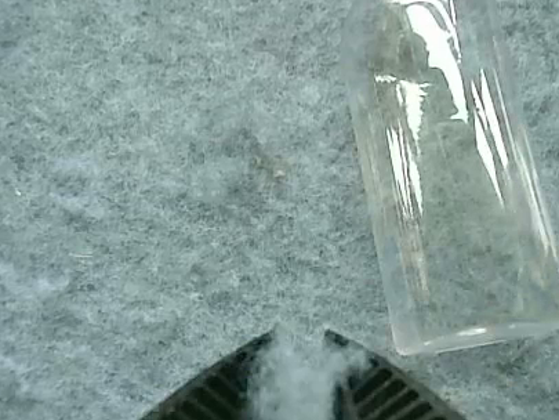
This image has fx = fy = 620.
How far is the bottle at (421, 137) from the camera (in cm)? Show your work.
Real size: about 4.8 cm
Opposite edges: (357, 150), (520, 119)
Size in the image = sqrt((520 - 357)^2 + (150 - 119)^2) = 166 px
Distance = focal length * real size / size in the image = 620 * 4.8 / 166 = 17.9 cm
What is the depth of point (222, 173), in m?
0.178
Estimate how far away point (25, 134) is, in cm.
18.1
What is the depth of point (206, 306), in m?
0.170
